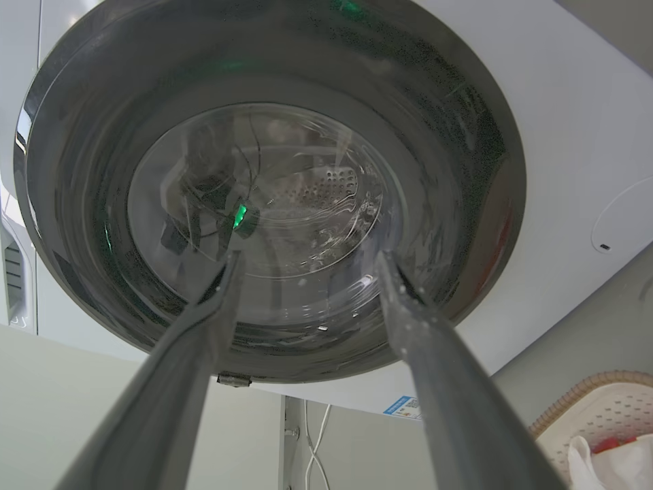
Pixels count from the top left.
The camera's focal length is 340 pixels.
**Question:** Give me the range from the camera to the spot at pixel (574, 192). Reply in plain English.
**Answer:** Maybe 37.6 cm.

**Question:** Quick one: the spot at pixel (358, 263) or the spot at pixel (492, 258), which is farther out from the camera? Reply in plain English.
**Answer:** The spot at pixel (358, 263) is further away.

**Question:** I want to know how far the spot at pixel (362, 243) is from the camera. Reply in plain English.
**Answer:** Looks like 41.7 cm.

**Question:** distance camera the spot at pixel (590, 275)
Reply in plain English.
**Answer:** Roughly 46.3 cm.

**Question:** What distance separates the spot at pixel (483, 100) from the spot at pixel (492, 258)? Reply in plain English.
**Answer:** Straight line: 16.2 cm.

**Question:** I want to know how far the spot at pixel (483, 100) is from the camera. Reply in plain English.
**Answer:** It's 25.6 cm away.

**Question:** Please tell me the depth of the spot at pixel (567, 177) as seen from the camera. Reply in plain English.
**Answer:** It's 36.2 cm away.

**Question:** What's the distance between the spot at pixel (590, 275) and the spot at pixel (362, 243)? Reply in plain English.
**Answer:** About 31.8 cm.

